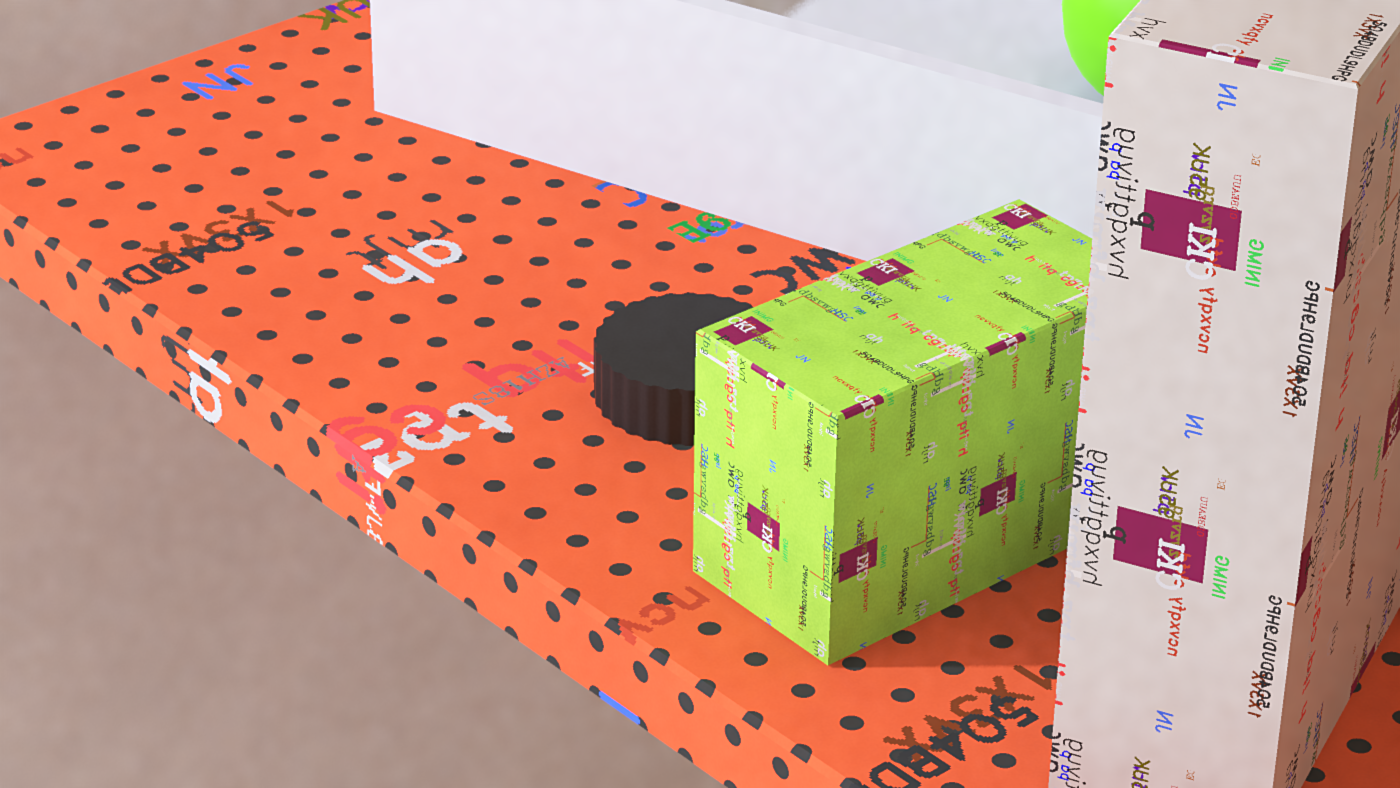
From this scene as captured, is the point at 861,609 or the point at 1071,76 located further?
the point at 1071,76

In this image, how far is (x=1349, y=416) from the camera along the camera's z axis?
864 millimetres

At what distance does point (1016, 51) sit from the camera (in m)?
1.287

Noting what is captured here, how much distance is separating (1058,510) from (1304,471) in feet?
0.566

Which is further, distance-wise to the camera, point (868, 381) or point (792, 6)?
point (792, 6)

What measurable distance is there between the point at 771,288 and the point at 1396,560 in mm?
254

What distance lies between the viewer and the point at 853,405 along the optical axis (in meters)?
0.929

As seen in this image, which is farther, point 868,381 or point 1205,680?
point 868,381

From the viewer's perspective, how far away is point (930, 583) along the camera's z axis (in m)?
0.980

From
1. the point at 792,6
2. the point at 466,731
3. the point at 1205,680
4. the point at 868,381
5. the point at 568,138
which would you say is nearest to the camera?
the point at 1205,680

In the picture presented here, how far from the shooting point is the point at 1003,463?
38.55 inches

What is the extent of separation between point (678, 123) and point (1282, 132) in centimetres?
40.4

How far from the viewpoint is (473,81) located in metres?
1.216

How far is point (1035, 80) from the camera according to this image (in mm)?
1267

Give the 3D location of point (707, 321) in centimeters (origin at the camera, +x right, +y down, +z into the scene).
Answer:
(0.2, -2.2, 108.6)

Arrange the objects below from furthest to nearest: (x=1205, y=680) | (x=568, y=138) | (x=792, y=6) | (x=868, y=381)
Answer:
1. (x=792, y=6)
2. (x=568, y=138)
3. (x=868, y=381)
4. (x=1205, y=680)

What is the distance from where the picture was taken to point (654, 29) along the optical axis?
1163mm

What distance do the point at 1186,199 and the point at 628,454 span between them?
28.2 cm

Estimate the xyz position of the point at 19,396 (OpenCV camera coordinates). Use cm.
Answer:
(-27.8, 0.1, 144.0)

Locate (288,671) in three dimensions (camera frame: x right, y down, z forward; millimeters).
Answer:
(-188, 127, 1613)

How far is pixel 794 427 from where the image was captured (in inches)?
37.04

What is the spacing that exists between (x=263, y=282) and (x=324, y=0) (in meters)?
0.346

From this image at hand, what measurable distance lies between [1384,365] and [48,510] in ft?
2.424
